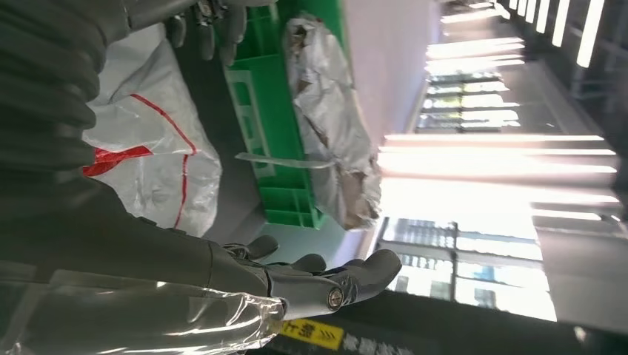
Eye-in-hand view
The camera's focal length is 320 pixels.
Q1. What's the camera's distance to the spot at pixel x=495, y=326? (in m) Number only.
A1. 0.27

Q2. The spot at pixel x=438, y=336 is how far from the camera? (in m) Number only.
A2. 0.27

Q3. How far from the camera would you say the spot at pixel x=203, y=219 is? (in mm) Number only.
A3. 408

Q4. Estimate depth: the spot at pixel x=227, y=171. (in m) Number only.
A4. 0.46

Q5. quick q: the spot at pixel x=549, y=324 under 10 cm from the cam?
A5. nope

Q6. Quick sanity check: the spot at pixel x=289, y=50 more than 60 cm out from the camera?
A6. nope

